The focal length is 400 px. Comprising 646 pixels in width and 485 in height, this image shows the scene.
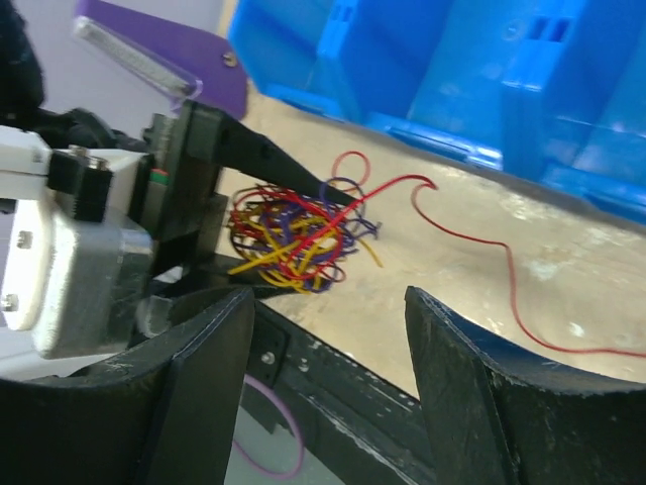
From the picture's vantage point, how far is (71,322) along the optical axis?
0.113m

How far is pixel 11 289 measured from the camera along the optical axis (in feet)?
0.373

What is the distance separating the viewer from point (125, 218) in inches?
4.87

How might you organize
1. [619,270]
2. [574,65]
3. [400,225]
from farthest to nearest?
[400,225], [619,270], [574,65]

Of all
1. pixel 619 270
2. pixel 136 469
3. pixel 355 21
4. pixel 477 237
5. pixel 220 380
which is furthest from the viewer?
pixel 477 237

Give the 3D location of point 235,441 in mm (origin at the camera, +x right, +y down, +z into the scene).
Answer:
(-119, 239, 491)

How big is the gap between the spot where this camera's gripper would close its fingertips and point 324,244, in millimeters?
63

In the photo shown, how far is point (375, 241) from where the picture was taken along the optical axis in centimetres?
38.9

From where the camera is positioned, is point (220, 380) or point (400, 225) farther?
point (400, 225)

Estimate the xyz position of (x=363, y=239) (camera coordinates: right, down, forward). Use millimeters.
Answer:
(33, -9, 398)

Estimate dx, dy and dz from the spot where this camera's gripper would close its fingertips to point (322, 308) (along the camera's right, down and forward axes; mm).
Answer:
(-8, 46, 277)

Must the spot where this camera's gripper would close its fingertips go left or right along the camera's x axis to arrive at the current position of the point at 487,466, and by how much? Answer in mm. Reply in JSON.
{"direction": "right", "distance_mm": 30}

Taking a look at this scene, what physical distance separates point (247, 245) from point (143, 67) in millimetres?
374

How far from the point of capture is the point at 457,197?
338 millimetres

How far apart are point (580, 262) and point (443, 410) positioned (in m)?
0.232

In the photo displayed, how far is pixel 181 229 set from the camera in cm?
18.9

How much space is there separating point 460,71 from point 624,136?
5.49 inches

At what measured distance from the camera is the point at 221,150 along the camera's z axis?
0.170 m

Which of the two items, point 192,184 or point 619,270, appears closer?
point 192,184

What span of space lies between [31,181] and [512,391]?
122 mm

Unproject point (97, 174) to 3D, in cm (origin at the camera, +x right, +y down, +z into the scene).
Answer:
(-6.5, -2.1, 11.0)

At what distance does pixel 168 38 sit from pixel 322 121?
0.716ft

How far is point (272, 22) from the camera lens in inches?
15.91

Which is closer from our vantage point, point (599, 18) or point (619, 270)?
point (599, 18)

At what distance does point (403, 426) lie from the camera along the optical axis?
1.146 feet

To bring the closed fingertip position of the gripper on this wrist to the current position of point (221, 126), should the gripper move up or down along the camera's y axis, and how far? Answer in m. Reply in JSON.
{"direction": "up", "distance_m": 0.068}
